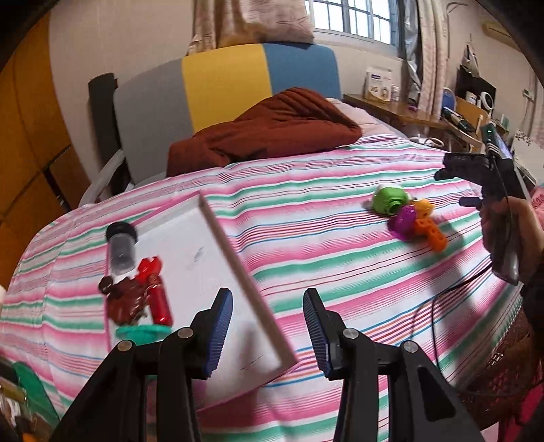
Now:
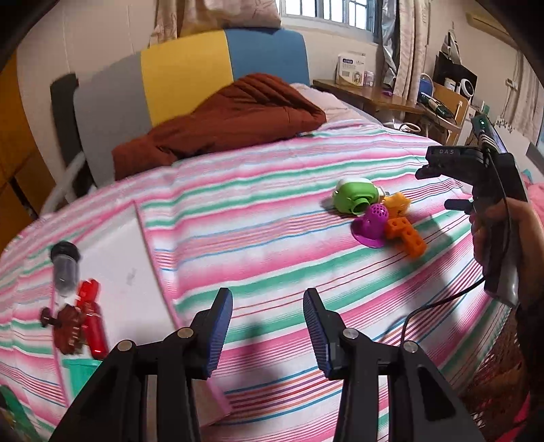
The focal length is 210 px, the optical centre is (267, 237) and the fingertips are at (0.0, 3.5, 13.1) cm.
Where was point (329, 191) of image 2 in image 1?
[368, 195]
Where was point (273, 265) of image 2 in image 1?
[328, 250]
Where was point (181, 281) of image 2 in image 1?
[249, 259]
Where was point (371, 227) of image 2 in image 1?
[403, 224]
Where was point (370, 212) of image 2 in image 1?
[403, 212]
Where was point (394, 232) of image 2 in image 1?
[421, 229]
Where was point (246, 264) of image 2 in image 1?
[306, 247]
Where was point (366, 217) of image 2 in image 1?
[398, 216]
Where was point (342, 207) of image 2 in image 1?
[379, 208]
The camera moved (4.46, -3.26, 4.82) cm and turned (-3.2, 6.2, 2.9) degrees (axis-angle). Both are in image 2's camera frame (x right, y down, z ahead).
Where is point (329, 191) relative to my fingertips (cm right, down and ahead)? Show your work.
Same point in image 1: (368, 195)
Lens distortion: too large to triangulate
Depth: about 31.1 cm
Right of the camera: about 9.6 cm
Down from the camera: about -7.2 cm
From the fingertips = (right, down, depth) - fingertips = (9.6, -7.2, 31.1) - (0.0, 3.5, 13.1) = (9.6, -10.7, 18.0) cm
Would the fingertips close on that exact spot? no
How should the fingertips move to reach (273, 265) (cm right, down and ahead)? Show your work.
Same point in image 1: (328, 250)
Lens distortion: too large to triangulate
Depth: about 22.6 cm
Right of the camera = (x - centre x) * depth / focal length = (273 - 267) * 22.6 / 210 = 0.6 cm
Down from the camera = (y - centre y) * depth / focal length = (265 - 237) * 22.6 / 210 = 3.0 cm
From the fingertips = (right, down, depth) - fingertips = (0.6, 3.0, 22.6) - (0.0, 3.5, 13.1) = (0.6, -0.5, 9.5) cm
Would the fingertips close on that exact spot? no
